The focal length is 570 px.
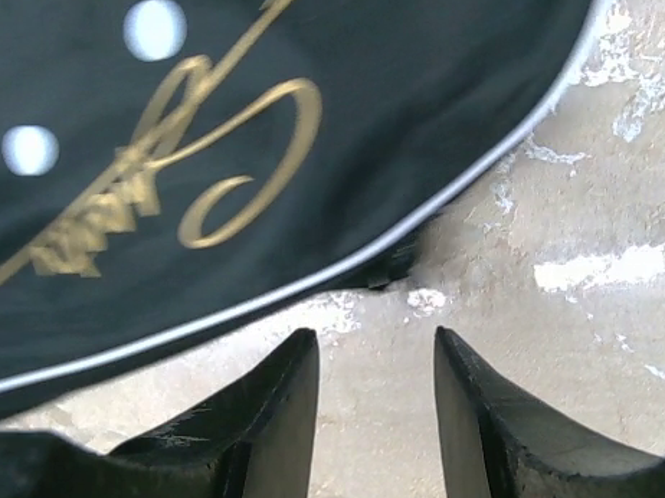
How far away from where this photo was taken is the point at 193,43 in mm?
215

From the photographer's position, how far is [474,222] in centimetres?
21.0

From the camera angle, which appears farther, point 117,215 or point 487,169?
point 117,215

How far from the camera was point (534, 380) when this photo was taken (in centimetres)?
21.8

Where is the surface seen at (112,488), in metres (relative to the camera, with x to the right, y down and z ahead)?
(-0.017, 0.018, 0.043)

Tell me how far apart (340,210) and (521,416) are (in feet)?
0.458

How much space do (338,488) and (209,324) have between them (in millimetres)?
95

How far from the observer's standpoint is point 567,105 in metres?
0.193

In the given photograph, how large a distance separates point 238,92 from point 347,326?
0.327 ft

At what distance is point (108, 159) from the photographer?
0.762 feet

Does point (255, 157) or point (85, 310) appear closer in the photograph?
point (255, 157)

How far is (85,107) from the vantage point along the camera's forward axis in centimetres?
23.1

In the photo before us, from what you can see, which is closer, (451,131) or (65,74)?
(451,131)

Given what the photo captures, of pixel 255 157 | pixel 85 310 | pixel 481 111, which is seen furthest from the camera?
pixel 85 310

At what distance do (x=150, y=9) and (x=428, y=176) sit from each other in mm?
119

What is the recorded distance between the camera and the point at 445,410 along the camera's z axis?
0.384 ft

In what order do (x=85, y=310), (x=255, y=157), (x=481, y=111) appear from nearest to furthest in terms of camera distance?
(x=481, y=111) < (x=255, y=157) < (x=85, y=310)

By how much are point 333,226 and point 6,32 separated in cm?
14.9

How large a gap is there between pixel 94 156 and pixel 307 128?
8.9 cm

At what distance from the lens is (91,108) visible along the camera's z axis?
0.755 feet

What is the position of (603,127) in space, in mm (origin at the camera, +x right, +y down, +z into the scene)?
(95, -43, 191)

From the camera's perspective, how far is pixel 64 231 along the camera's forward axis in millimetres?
243

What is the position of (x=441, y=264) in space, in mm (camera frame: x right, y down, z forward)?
(42, 6, 217)
